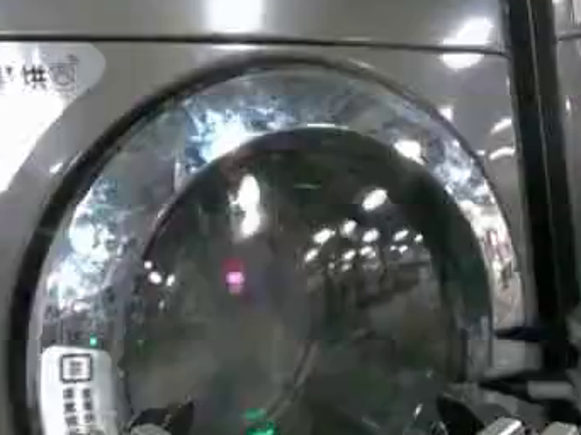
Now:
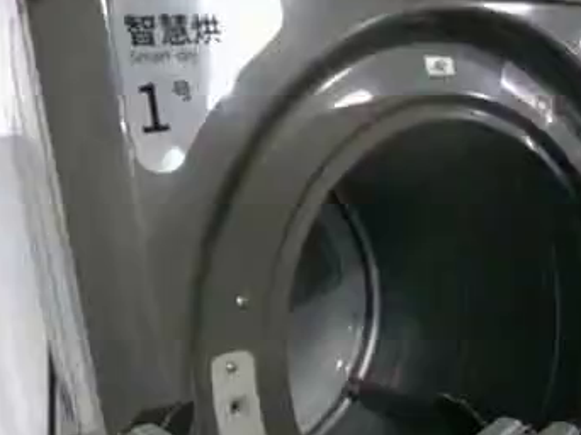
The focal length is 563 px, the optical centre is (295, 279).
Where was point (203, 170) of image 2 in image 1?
[26, 194]
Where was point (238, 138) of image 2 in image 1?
[63, 168]
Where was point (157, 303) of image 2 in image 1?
out of view
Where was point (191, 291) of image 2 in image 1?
[16, 296]
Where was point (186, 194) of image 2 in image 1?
[10, 214]
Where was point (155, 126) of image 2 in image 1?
out of view
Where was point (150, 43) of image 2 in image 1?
out of view
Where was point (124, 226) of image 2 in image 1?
out of view
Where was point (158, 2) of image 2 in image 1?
out of view
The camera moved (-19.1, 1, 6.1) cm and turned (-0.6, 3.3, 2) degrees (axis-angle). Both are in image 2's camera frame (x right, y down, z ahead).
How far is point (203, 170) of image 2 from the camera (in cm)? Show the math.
Match in image 1: (26, 194)
Lens distortion: small
Without the rotation = (26, 194) rotated by (0.6, -3.3, -2) degrees = (-19, 196)
Disparity in x = -19 − 203 = -222 px
Pixels from centre = -19 − 295 = -314 px
Depth = (focal length × move right − pixels from centre × move ahead) ÷ disparity = (563 × (-19.1) − (-314) × 6.1) ÷ (-222) = (-10753.3 − (-1915.4)) ÷ (-222) = -8837.9 ÷ (-222) = 39.8 cm
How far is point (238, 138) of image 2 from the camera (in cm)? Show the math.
Match in image 1: (63, 168)
Lens distortion: small
Without the rotation = (63, 168) rotated by (0.6, -3.3, -2) degrees = (20, 168)
Disparity in x = 20 − 238 = -218 px
Pixels from centre = 20 − 295 = -275 px
Depth = (focal length × move right − pixels from centre × move ahead) ÷ disparity = (563 × (-19.1) − (-275) × 6.1) ÷ (-218) = (-10753.3 − (-1677.5)) ÷ (-218) = -9075.8 ÷ (-218) = 41.6 cm
